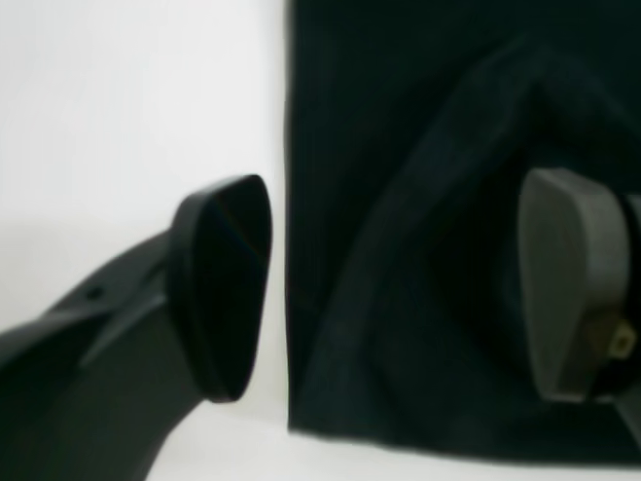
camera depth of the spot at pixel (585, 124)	19 cm.
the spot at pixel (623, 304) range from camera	7 cm.
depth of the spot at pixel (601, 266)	7 cm.
